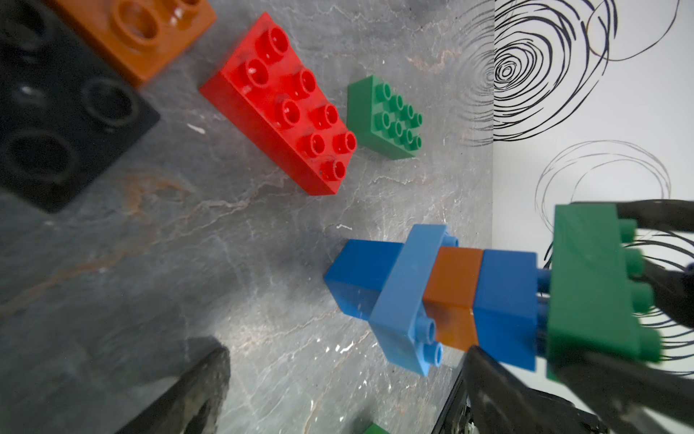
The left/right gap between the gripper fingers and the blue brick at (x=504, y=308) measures 5.8 centimeters to the right.
